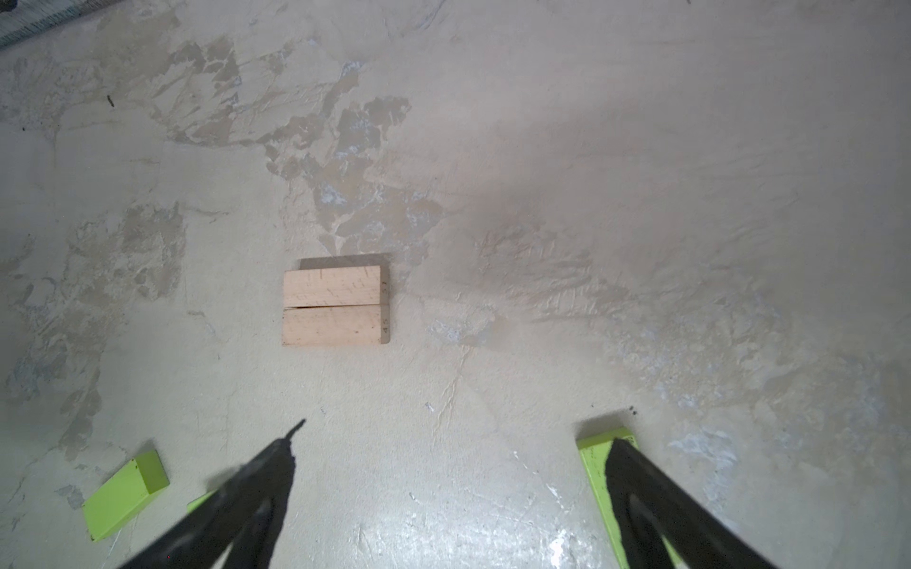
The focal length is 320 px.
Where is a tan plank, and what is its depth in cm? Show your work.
Position in the image: (330, 325)
Edges: (334, 307), (336, 345)
Apparent size = √((336 - 334)² + (345 - 307)²) = 38 px
Real size ≈ 2.4 cm
Depth = focal length × real size / apparent size = 320 × 2.4 / 38 = 20.2 cm
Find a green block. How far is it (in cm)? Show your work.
Position in the image: (125, 494)
Edges: (109, 479), (138, 512)
Apparent size = √((138 - 109)² + (512 - 479)²) = 44 px
Real size ≈ 3.4 cm
Depth = focal length × real size / apparent size = 320 × 3.4 / 44 = 24.7 cm
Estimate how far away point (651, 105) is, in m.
0.205
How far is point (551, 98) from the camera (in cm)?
22.0
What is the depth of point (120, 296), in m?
0.282
